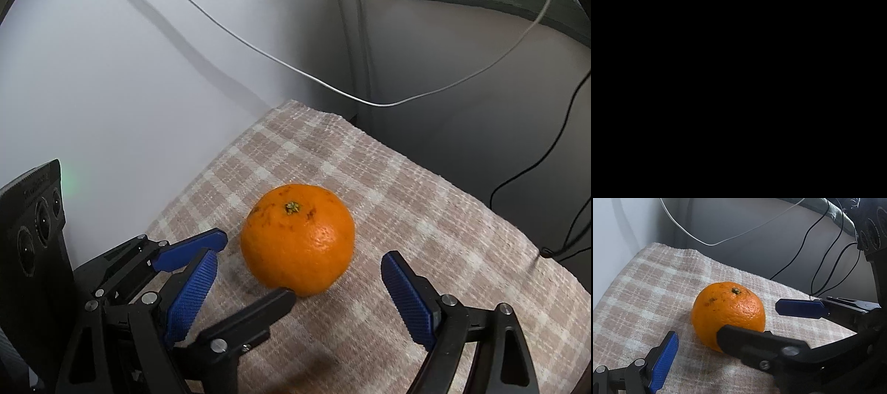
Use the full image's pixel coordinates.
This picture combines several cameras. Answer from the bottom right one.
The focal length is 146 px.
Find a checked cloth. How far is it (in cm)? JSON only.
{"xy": [633, 304], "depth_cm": 14.6}
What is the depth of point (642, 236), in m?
0.201
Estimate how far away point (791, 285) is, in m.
0.412
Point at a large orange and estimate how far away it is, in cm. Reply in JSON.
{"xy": [727, 313], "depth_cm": 11.4}
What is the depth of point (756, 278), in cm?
23.5
